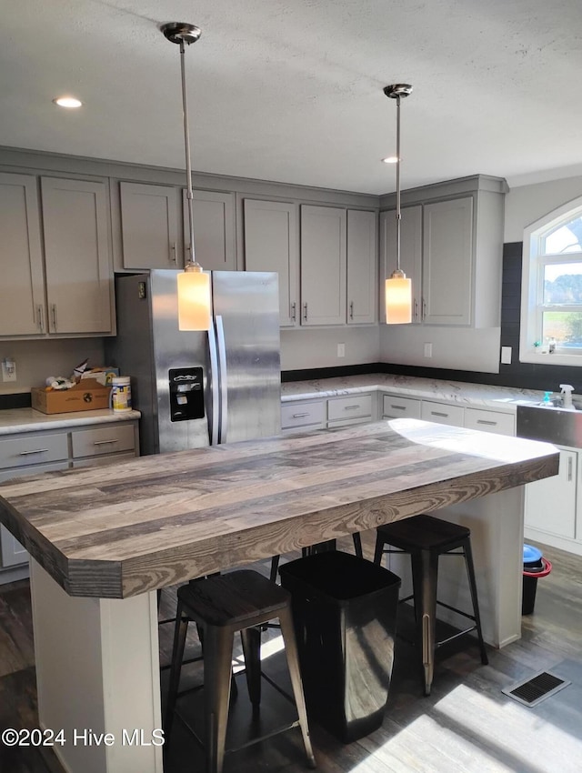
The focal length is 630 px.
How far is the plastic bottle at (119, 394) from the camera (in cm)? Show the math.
Edge pixels: (121, 376), (121, 411)
Real span ≈ 21.0 cm
Apparent span = 411 − 376 = 35 px
Distance = focal length × real span ÷ apparent span = 630 × 21.0 ÷ 35 = 378.0 cm
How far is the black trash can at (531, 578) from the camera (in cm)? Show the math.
Edge pixels: (531, 545), (529, 615)
Real span ≈ 33.6 cm
Apparent span = √((531 − 529)² + (615 − 545)²) = 70 px
Distance = focal length × real span ÷ apparent span = 630 × 33.6 ÷ 70 = 302.4 cm
